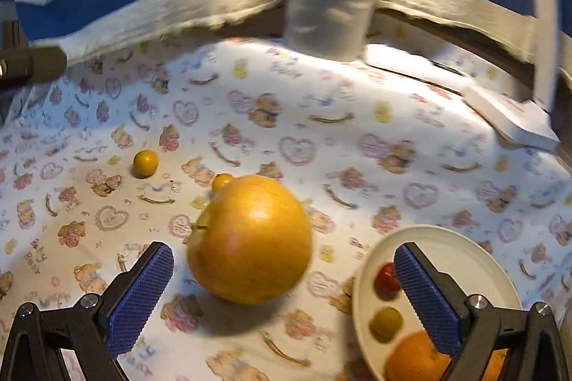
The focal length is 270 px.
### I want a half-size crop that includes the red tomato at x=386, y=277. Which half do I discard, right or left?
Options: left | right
left

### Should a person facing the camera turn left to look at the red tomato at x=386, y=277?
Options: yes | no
yes

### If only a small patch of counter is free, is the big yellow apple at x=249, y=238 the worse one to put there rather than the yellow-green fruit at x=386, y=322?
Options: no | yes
yes

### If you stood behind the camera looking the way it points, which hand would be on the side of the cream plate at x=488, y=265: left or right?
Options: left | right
right

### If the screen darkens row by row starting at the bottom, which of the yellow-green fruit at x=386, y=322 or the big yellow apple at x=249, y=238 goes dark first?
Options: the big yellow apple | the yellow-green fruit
the yellow-green fruit

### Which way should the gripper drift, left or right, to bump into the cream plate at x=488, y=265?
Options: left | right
right

